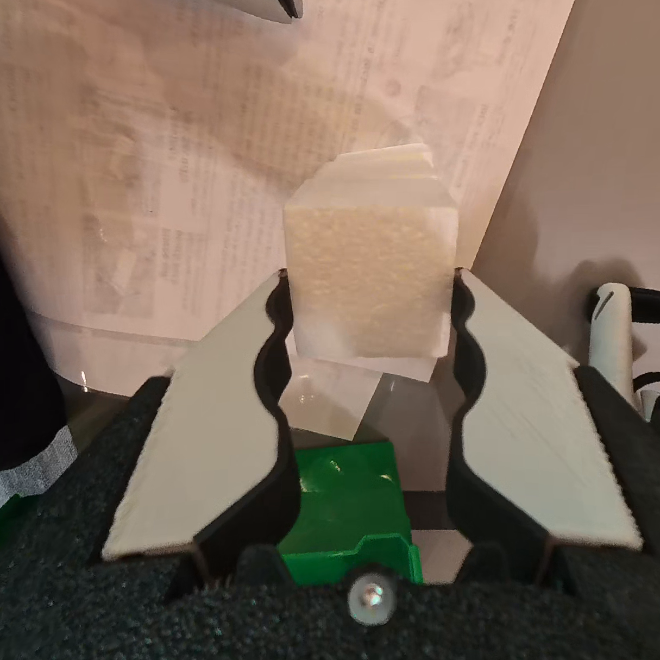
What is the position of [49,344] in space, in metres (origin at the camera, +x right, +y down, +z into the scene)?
(-0.181, 0.009, 0.311)

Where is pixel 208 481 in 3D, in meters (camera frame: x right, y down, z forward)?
(-0.018, 0.024, 0.072)

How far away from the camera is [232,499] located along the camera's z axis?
0.069m

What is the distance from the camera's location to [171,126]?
0.246 meters

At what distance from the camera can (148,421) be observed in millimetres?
85

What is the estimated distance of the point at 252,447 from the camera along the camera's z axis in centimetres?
7.7

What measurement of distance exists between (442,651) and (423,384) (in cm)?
28.0

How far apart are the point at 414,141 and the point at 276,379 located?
19.3cm

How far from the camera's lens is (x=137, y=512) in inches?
2.72

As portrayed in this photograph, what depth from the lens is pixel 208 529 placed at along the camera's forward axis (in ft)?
0.215

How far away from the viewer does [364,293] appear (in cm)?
12.8

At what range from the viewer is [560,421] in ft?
0.254

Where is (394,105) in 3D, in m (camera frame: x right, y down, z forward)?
(0.037, -0.124, 0.236)

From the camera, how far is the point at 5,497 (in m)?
1.584
